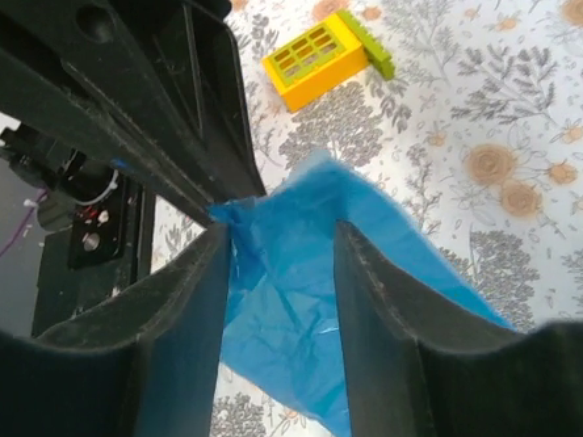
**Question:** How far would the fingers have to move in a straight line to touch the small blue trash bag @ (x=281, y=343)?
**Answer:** About 5.7 cm

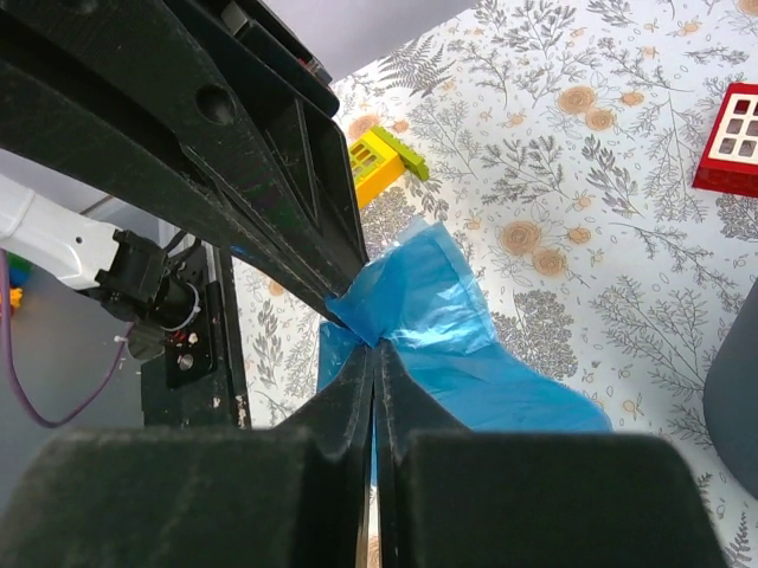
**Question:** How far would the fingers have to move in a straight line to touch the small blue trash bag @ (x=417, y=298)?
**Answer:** About 2.2 cm

